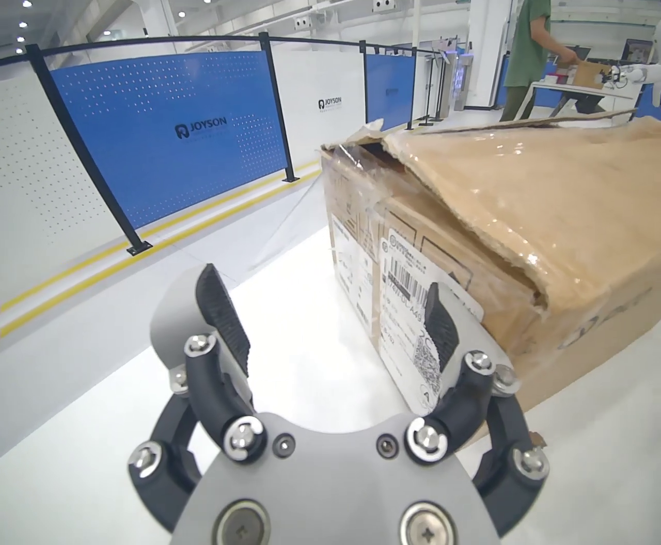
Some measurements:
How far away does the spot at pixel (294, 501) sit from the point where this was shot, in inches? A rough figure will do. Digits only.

2

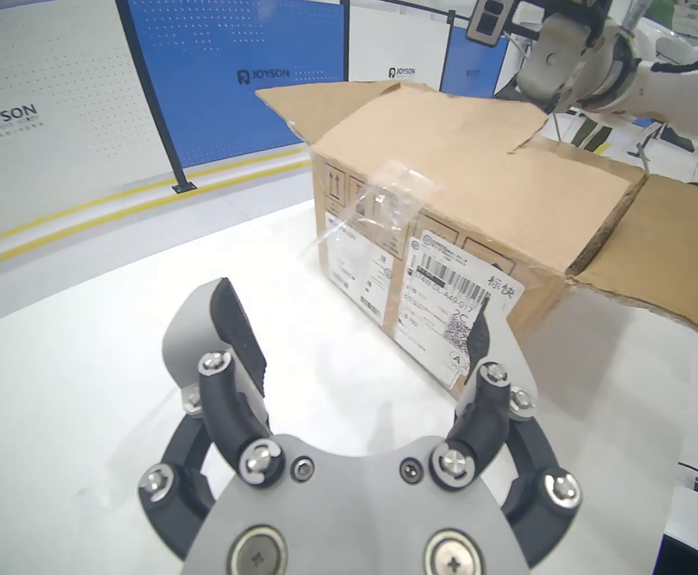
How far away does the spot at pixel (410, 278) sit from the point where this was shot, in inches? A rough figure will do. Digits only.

8

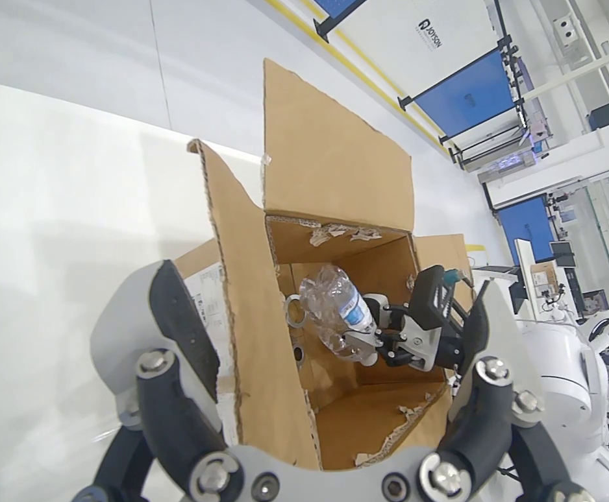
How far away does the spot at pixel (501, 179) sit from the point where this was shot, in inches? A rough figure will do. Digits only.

196

